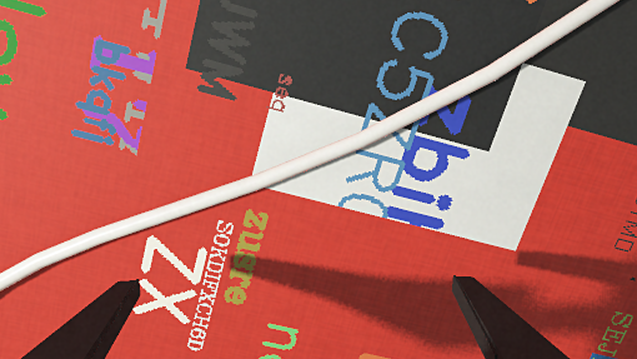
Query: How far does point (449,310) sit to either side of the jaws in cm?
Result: Measured left/right from the fingertips, point (449,310) sits 5.9 cm to the right.
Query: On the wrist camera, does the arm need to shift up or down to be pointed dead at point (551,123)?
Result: Judging by the wrist camera, the tool tip reaches alignment with point (551,123) by moving up.
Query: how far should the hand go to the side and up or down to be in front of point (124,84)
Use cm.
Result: The gripper is lined up with point (124,84) once it moves 5.9 cm to the left and 6.1 cm up.
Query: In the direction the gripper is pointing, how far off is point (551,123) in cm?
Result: The approach-axis offset between the TCP and point (551,123) is 2.9 cm.
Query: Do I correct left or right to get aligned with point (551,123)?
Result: With the gripper as reference, point (551,123) sits to the right.
